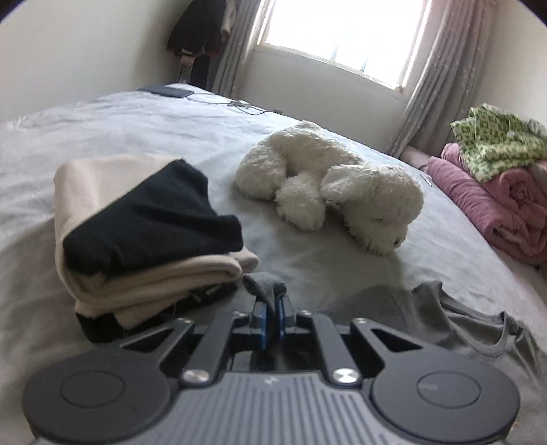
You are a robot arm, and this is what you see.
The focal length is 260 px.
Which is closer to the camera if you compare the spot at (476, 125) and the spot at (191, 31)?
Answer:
spot at (476, 125)
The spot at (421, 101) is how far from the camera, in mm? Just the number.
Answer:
1634
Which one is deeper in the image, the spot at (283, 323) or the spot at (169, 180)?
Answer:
spot at (169, 180)
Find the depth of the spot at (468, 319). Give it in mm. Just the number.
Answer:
249
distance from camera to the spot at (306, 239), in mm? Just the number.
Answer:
303
